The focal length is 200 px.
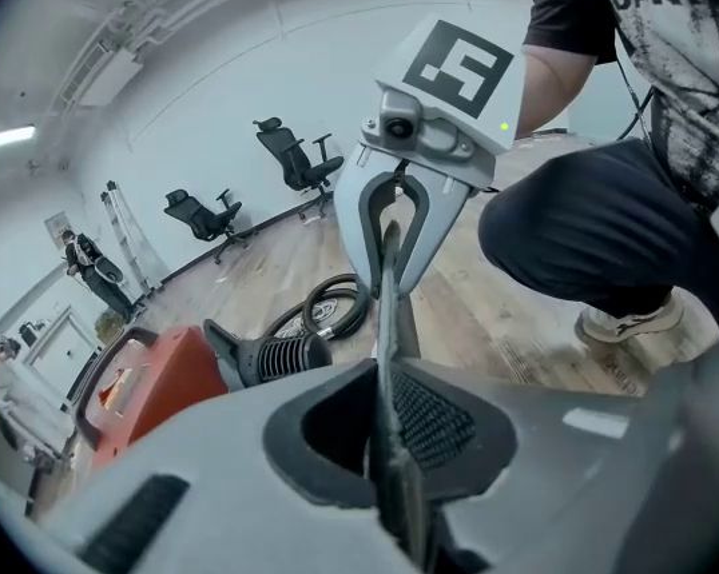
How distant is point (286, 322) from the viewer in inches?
32.40

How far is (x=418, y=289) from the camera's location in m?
0.733

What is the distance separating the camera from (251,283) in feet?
4.438

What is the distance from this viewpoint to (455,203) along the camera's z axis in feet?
0.419

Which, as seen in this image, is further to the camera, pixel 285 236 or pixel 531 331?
pixel 285 236

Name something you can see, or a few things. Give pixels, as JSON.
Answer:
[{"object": "bag", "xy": [388, 323]}]

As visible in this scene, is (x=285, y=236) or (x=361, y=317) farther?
(x=285, y=236)

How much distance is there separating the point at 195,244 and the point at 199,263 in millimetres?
306

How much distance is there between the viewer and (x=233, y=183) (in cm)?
227.9

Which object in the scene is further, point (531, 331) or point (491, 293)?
point (491, 293)

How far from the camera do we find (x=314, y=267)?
46.15 inches

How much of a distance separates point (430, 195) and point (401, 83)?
7.7cm

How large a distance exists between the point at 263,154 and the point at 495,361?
293.6 cm

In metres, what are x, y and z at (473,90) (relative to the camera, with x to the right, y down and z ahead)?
(0.067, -0.116, 0.076)

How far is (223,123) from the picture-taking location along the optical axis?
1.800m

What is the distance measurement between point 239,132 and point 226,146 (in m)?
0.250

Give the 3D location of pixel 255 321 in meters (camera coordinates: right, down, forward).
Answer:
(-0.521, 0.178, 0.976)

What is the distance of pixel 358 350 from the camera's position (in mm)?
622
